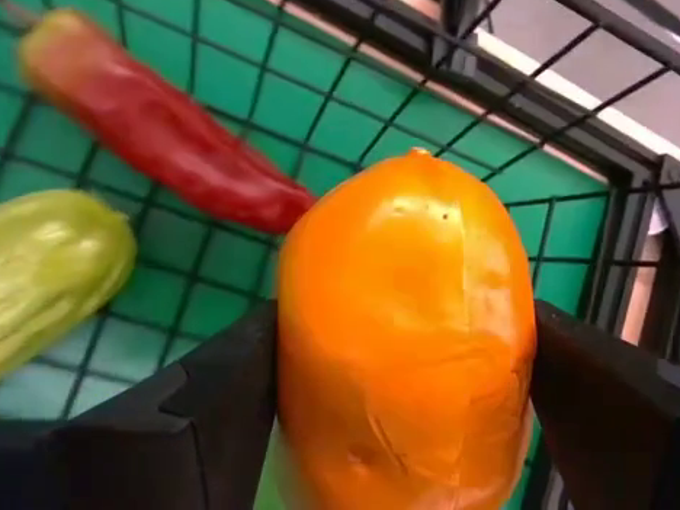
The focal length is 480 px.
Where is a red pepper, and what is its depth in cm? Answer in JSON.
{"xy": [146, 119], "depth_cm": 17.8}
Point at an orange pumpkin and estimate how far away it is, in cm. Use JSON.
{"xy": [407, 343], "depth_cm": 8.4}
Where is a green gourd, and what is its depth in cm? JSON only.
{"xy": [23, 270], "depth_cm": 15.2}
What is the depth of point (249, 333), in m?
0.086
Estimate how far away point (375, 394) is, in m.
0.083
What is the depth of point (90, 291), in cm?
16.4
